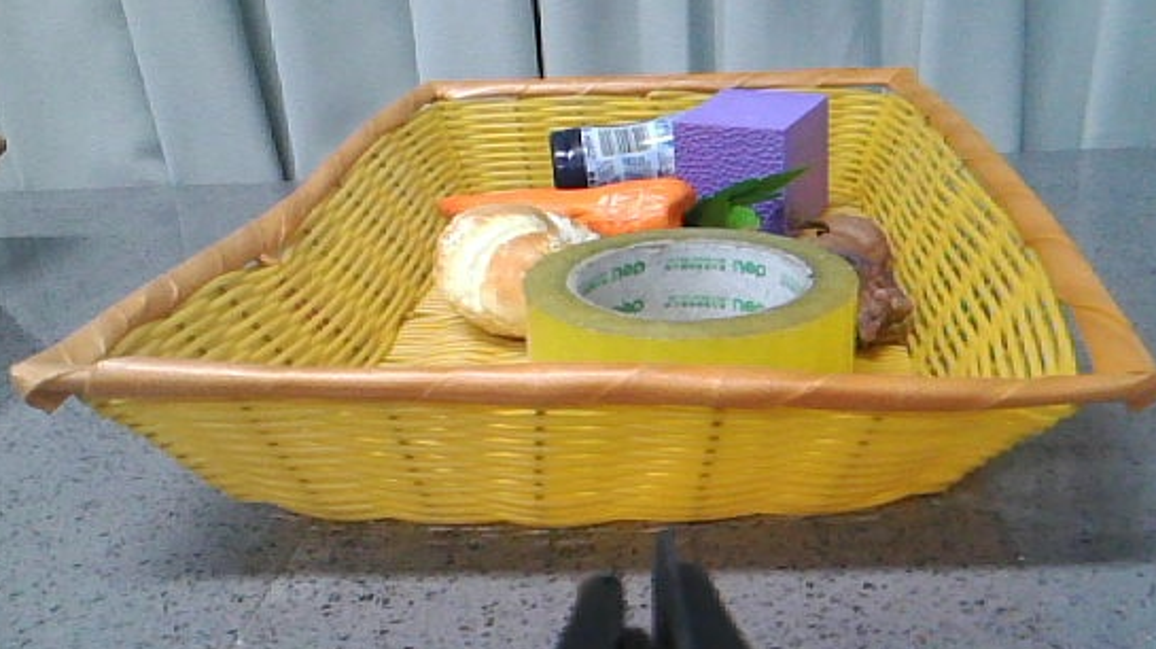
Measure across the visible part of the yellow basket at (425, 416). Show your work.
Actual size ≈ 28.9 cm
Edges: (96, 318), (1099, 283)
Apparent size = sqrt((1099 - 96)^2 + (318 - 283)^2) = 1004 px
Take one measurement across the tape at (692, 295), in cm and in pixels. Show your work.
Actual size ≈ 10.4 cm
Edges: (526, 291), (855, 303)
Apparent size = sqrt((855 - 526)^2 + (303 - 291)^2) = 329 px
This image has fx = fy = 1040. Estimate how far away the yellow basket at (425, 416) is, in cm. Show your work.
Depth = focal length * actual size / apparent size = 1040 * 28.9 / 1004 = 29.9 cm
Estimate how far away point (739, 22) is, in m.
0.706
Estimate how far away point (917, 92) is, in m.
0.546
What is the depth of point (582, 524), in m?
0.314
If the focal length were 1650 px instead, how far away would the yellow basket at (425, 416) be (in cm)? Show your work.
Depth = focal length * actual size / apparent size = 1650 * 28.9 / 1004 = 47.5 cm
